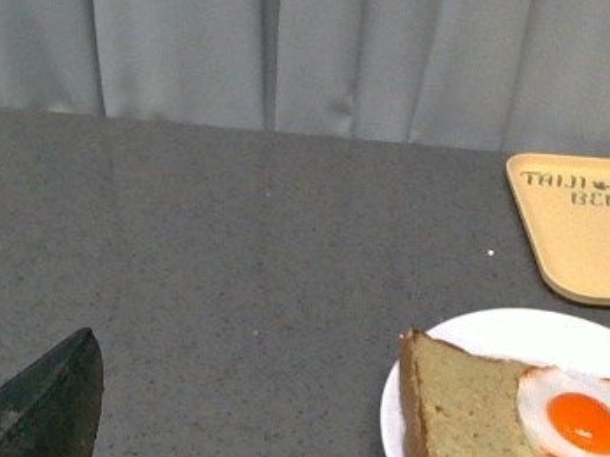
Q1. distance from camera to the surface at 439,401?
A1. 380 mm

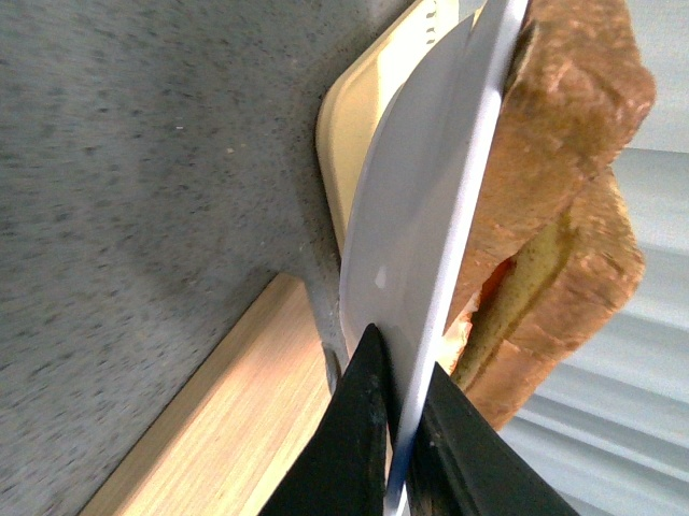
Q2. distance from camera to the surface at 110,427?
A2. 153 mm

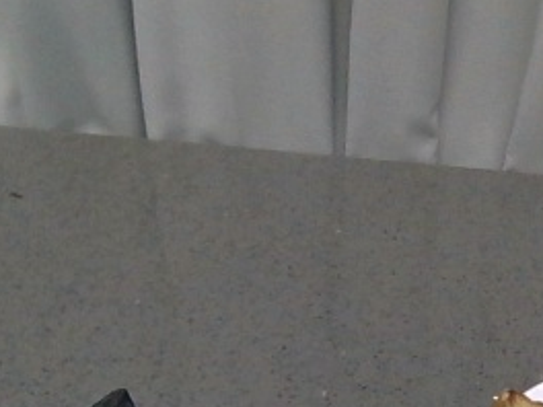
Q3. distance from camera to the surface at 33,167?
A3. 744 mm

